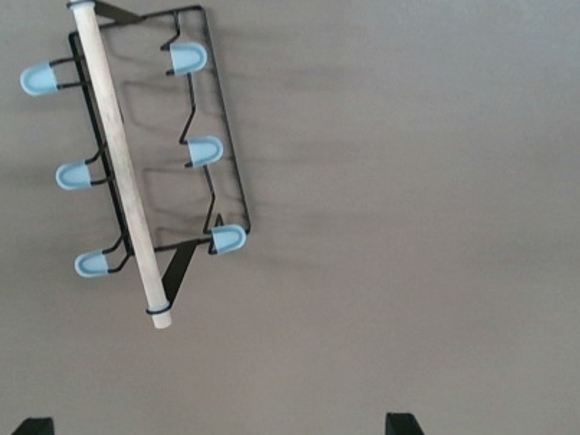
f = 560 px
Does the spot at (x=367, y=22) lie farther from the camera than the spot at (x=196, y=357)?
A) Yes
B) No
Answer: B
How far away from the viewer does the spot at (x=551, y=353) sit?
A) 634 millimeters
B) 1227 millimeters
Answer: A
Estimate how far from the lens the spot at (x=523, y=343) is.
A) 630 millimeters
B) 1104 millimeters
C) 359 millimeters
Answer: A
camera to the spot at (x=554, y=7) distance pls
A) 2241 millimeters
B) 1092 millimeters
C) 533 millimeters
Answer: C
If I'm looking through this camera, how far away is the spot at (x=550, y=261)?
A) 603 millimeters
B) 406 millimeters
Answer: A
Could you estimate how far the spot at (x=252, y=321) is from the camera?
A) 1144 millimeters
B) 609 millimeters
C) 324 millimeters
Answer: B
Calculate the distance from the spot at (x=196, y=357) to the spot at (x=550, y=261).
A) 395 millimeters
B) 203 millimeters
Answer: A
What is the distance between the spot at (x=523, y=343) and the spot at (x=551, y=353), measured point to point?
A) 36 millimeters
B) 17 millimeters
C) 75 millimeters
Answer: A
